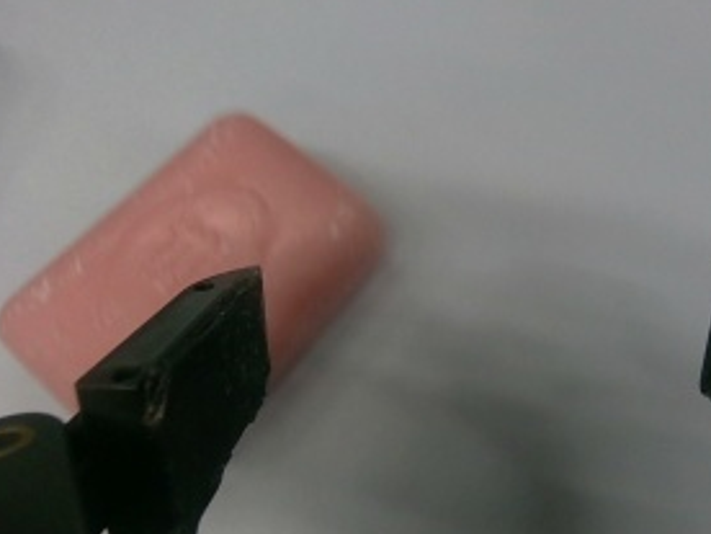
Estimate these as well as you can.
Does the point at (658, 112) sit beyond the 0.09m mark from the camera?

Yes

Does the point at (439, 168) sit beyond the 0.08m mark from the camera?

Yes

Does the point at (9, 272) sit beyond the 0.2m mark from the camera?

No

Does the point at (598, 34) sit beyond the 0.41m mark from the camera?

No

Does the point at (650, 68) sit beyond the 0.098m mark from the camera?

Yes

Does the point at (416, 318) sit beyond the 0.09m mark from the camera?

Yes

